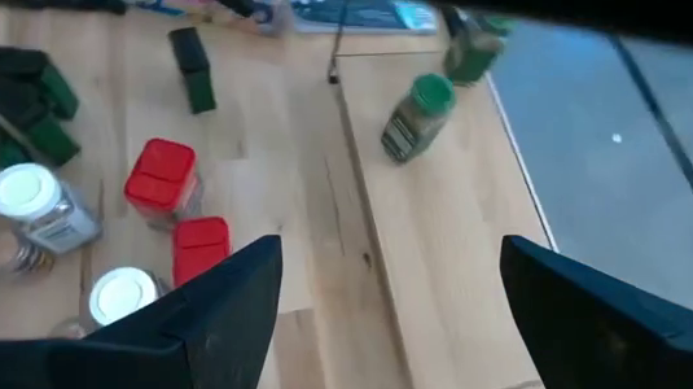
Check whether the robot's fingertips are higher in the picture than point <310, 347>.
yes
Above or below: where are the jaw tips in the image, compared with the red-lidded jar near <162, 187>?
below
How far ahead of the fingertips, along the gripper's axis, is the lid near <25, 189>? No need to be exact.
205 mm
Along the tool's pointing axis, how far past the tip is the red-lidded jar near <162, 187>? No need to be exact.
252 mm
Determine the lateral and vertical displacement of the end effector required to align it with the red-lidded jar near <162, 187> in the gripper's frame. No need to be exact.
182 mm left and 80 mm down
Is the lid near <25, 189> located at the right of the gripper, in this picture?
no
